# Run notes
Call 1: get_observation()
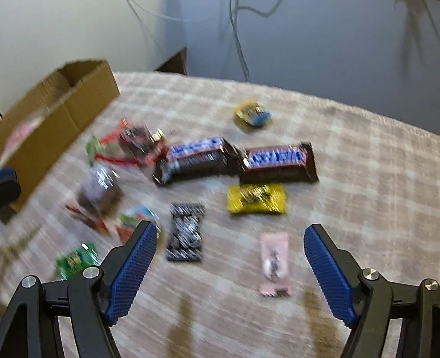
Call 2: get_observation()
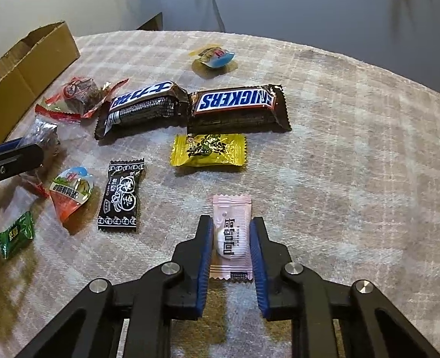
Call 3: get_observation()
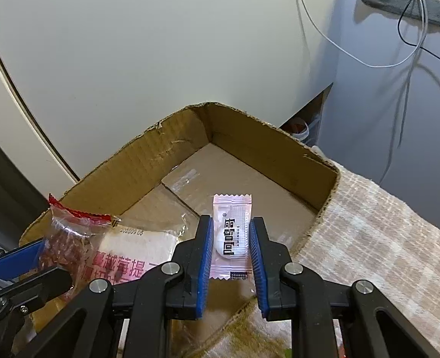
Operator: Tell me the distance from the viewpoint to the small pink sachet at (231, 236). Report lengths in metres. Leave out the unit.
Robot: 0.123
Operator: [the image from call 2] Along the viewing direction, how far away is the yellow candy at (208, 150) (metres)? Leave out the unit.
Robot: 0.151
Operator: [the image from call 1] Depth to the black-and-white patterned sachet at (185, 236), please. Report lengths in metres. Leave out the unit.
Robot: 0.181
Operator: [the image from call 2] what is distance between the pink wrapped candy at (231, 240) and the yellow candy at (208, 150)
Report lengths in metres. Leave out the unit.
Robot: 0.060
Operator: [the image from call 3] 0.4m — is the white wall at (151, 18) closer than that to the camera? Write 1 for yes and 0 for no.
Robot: 1
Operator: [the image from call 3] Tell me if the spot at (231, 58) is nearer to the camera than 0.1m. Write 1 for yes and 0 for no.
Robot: 0
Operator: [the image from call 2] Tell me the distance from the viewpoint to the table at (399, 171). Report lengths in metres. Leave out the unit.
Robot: 0.134
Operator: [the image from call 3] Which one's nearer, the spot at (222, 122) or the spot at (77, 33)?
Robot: spot at (77, 33)
